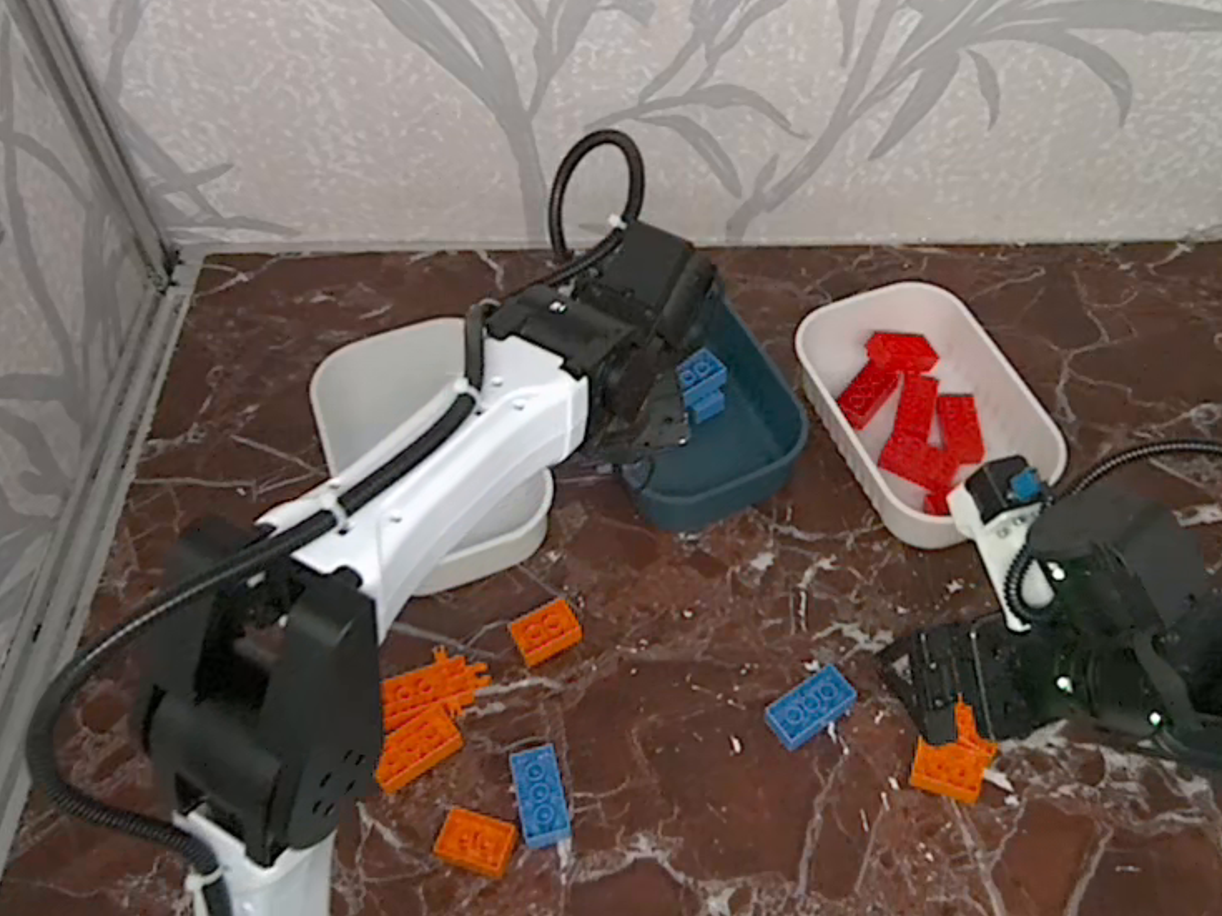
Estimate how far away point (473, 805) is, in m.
0.876
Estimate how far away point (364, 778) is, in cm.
54.7
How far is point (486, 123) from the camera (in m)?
1.158
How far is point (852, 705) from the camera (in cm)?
92.1
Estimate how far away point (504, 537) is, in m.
0.952
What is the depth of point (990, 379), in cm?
107.9
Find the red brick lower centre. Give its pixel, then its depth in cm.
(910, 453), 105.7 cm
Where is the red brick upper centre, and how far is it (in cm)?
(886, 356), 109.6 cm
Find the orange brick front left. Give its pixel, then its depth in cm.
(474, 840), 85.0 cm
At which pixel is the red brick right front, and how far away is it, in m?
(868, 391), 1.087 m
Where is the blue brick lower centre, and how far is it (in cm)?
(797, 715), 90.8 cm
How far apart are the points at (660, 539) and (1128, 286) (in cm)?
54.0
